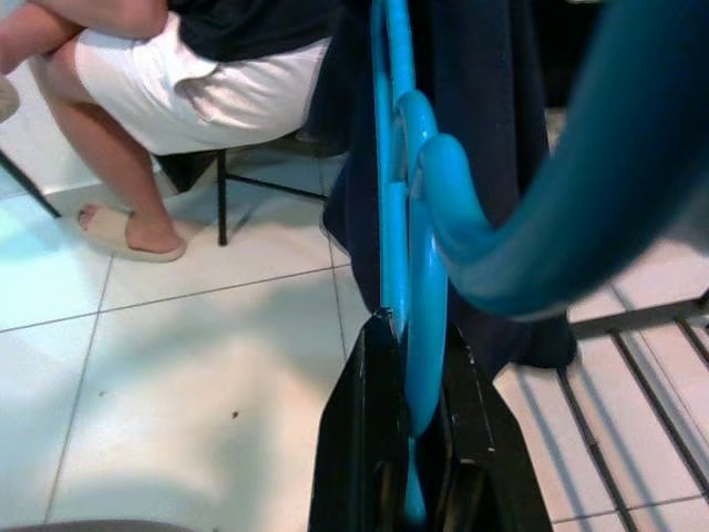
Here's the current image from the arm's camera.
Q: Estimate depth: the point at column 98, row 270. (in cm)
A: Close to 106 cm.
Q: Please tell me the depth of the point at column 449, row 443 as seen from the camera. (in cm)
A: It's 6 cm away.
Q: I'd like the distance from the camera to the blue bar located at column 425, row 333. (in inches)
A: Roughly 3 in.
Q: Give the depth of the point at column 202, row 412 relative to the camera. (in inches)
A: The point at column 202, row 412 sits about 31 in away.
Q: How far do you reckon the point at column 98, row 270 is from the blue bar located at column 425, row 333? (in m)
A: Estimated: 1.17 m.
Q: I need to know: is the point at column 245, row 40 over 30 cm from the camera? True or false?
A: true
